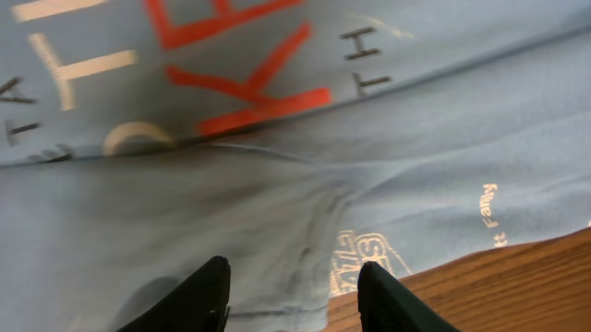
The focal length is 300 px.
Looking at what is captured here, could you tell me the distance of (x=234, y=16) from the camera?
118 millimetres

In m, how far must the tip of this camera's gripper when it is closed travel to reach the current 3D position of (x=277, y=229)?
0.062

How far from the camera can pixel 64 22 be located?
0.370 feet

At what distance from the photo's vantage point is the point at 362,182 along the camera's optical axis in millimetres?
151

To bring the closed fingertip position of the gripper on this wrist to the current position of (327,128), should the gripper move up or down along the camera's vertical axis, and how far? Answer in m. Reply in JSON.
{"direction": "up", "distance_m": 0.051}

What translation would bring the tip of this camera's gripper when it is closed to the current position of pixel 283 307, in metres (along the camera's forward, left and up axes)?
(0.083, 0.007, -0.050)

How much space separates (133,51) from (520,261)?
9.35 inches

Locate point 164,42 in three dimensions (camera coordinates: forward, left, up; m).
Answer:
(0.119, 0.053, 0.049)

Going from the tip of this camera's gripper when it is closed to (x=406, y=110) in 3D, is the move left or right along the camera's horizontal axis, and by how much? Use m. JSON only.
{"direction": "right", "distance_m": 0.052}

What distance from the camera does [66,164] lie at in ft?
0.437

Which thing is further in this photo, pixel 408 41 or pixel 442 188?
pixel 442 188

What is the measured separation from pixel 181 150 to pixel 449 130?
0.127 meters

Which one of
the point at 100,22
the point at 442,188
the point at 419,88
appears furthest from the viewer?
the point at 442,188

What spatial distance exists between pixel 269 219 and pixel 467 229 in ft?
0.371

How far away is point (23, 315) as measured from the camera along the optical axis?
0.532 ft

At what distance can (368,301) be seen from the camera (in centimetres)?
8.4

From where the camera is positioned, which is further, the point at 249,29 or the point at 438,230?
the point at 438,230

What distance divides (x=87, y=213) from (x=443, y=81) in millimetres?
179

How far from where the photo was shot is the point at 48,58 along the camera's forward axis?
4.59 inches

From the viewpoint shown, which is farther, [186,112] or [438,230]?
[438,230]

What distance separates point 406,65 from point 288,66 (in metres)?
0.052

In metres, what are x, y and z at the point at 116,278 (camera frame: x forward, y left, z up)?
(0.159, 0.096, -0.060)

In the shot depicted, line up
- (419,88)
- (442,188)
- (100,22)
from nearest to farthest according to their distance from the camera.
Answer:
(100,22) → (419,88) → (442,188)

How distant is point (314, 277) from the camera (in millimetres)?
171

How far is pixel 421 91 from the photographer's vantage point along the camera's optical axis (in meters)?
0.136

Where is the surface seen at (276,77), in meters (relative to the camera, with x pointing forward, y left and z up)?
(0.128, 0.009, 0.038)

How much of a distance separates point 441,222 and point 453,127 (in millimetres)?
55
